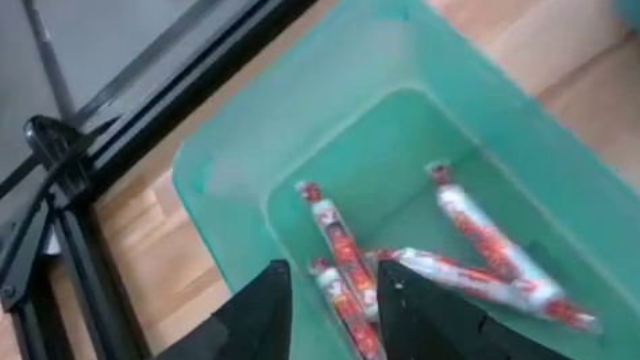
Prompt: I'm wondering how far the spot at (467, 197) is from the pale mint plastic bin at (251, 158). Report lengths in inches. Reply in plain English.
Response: Measured in 3D, the distance from the pale mint plastic bin at (251, 158) to the spot at (467, 197) is 4.2 in.

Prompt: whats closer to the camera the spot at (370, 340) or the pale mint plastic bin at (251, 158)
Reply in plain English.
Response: Comparing the spot at (370, 340) and the pale mint plastic bin at (251, 158), the smaller distance from the camera belongs to the spot at (370, 340).

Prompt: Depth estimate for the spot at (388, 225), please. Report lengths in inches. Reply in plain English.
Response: Looking through the camera, the spot at (388, 225) is about 8.6 in away.

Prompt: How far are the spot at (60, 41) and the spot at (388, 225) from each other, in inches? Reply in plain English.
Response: The real-world distance between the spot at (60, 41) and the spot at (388, 225) is approximately 78.1 in.

